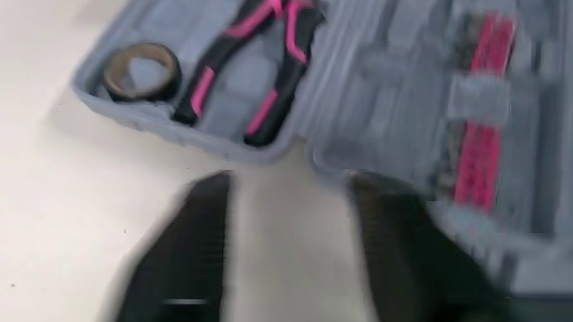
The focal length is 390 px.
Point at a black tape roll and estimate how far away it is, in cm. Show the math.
Pixel: (157, 52)
Endpoints: (104, 72), (180, 72)
Apparent size = 180 - 104 = 76 px
Actual size: about 4.3 cm
Distance from the camera = focal length * actual size / apparent size = 390 * 4.3 / 76 = 22.1 cm
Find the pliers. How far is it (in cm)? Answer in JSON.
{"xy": [290, 2], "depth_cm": 23.5}
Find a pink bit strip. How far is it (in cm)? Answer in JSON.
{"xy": [201, 90], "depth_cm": 20.9}
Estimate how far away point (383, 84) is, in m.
0.215
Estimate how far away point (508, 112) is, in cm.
19.3
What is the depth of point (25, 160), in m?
0.203
